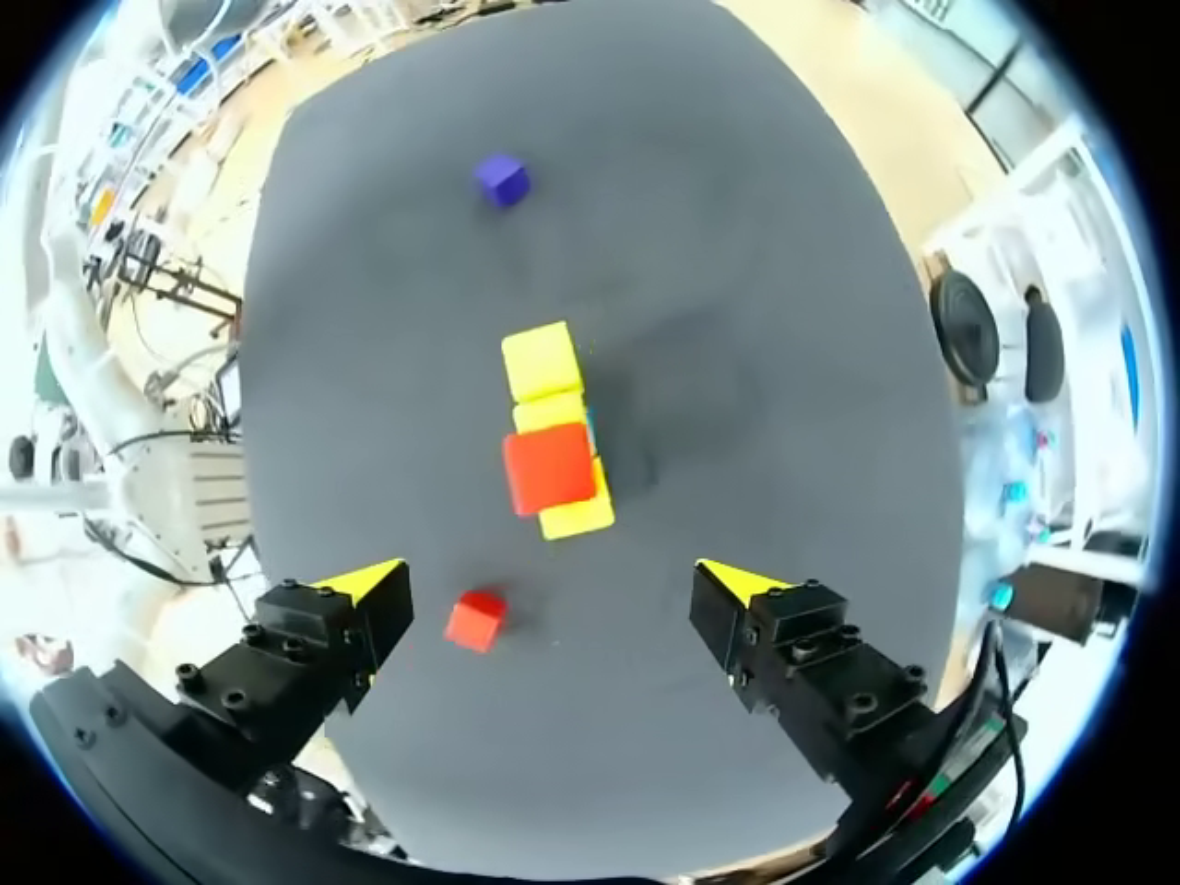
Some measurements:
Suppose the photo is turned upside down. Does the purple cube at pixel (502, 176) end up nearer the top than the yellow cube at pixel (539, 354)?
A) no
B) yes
A) no
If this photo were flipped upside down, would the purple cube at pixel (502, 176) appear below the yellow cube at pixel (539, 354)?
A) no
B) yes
B) yes
